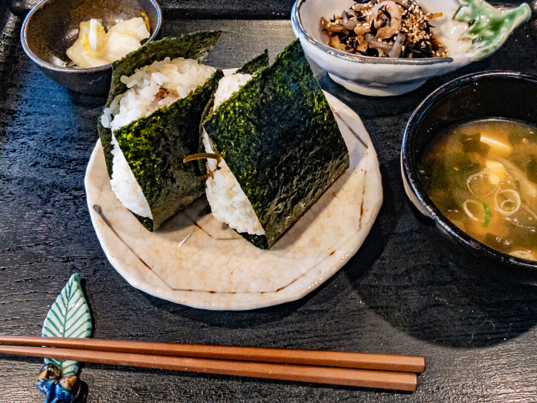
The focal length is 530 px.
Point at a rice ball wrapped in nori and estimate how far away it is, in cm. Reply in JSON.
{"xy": [272, 147], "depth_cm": 25.6}
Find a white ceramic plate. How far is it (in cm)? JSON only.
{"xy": [224, 253], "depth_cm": 27.3}
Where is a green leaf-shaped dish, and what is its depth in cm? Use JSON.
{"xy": [68, 321], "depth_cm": 26.2}
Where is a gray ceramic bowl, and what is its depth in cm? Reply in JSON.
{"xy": [402, 74], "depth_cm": 30.8}
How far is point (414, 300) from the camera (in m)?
0.27
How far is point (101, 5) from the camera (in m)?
0.36
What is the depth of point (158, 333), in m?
0.26
